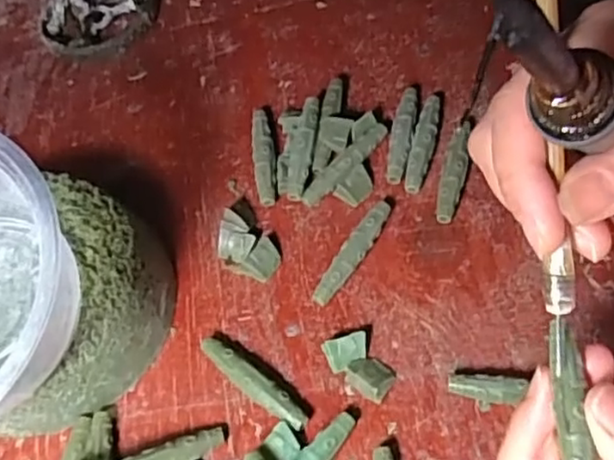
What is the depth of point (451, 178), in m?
0.32
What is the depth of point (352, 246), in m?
0.30
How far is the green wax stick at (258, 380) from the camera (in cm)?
27.7
